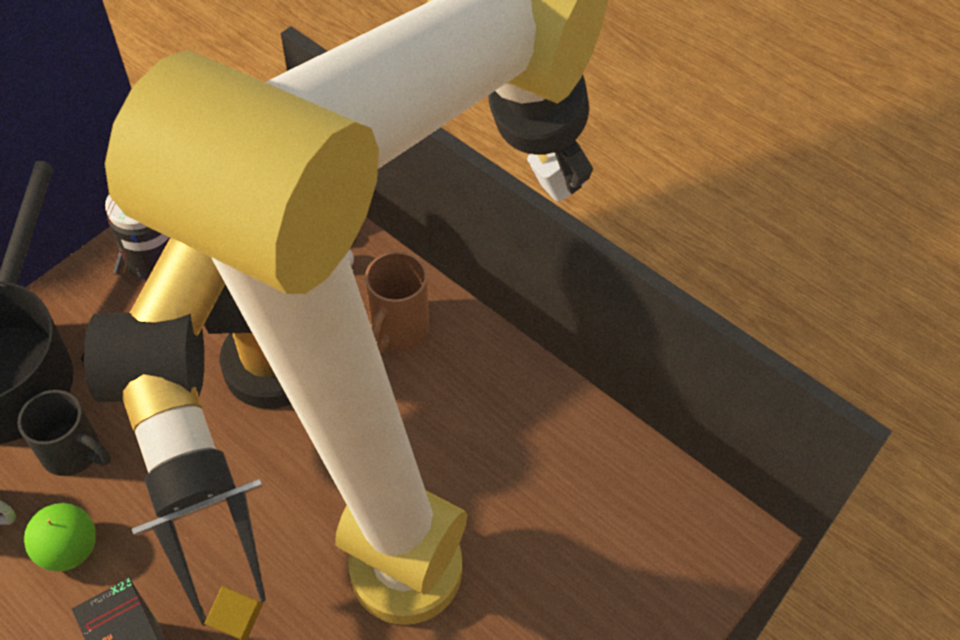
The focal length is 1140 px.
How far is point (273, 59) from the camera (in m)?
3.00
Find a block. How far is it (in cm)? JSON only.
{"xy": [234, 613], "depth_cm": 108.4}
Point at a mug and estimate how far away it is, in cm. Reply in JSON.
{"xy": [53, 423], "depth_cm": 133.0}
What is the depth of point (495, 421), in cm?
135.8
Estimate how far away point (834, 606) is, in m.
2.19
